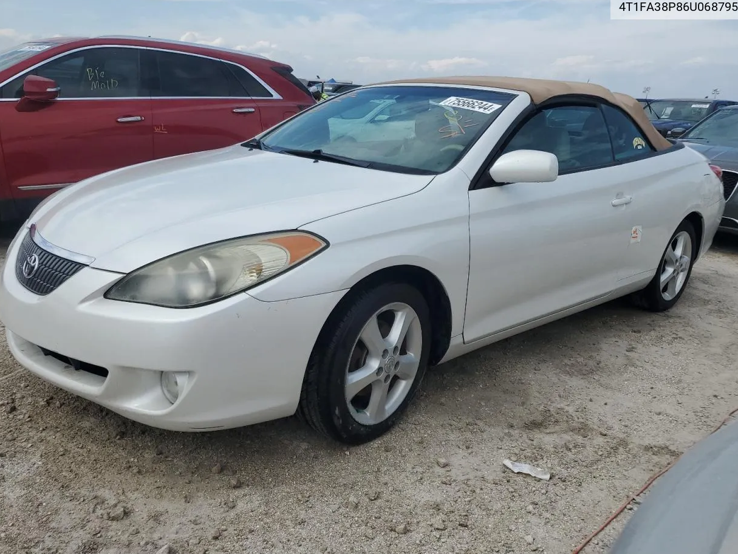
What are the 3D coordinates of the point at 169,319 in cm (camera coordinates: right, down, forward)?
(-62, 13, 210)

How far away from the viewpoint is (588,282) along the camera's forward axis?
3618 millimetres

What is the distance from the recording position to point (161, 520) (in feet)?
7.20

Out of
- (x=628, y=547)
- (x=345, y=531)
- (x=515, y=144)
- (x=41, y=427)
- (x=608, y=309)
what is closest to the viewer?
(x=628, y=547)

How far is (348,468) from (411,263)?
0.81 m

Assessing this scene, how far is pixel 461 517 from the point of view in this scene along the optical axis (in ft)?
7.58

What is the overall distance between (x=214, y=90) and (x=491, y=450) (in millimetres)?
4371

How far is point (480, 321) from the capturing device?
301 centimetres

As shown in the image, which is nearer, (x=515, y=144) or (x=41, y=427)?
(x=41, y=427)

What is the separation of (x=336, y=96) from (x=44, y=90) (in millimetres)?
2371

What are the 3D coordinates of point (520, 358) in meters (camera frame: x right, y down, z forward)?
(0.83, 0.44, 3.68)

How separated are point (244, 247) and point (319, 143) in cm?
129

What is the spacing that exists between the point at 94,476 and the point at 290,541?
0.77 metres

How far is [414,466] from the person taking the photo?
2582 mm

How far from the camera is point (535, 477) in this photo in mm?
2578

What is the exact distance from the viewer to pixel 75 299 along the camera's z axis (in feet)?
7.29

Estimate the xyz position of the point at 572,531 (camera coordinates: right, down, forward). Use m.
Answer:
(0.69, 0.86, 2.29)

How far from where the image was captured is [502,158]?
9.55ft

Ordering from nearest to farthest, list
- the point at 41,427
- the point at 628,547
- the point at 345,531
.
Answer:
the point at 628,547 → the point at 345,531 → the point at 41,427

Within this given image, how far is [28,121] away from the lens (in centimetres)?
499

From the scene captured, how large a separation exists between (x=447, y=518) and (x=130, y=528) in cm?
105

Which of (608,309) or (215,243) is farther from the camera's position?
(608,309)

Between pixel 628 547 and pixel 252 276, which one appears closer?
pixel 628 547
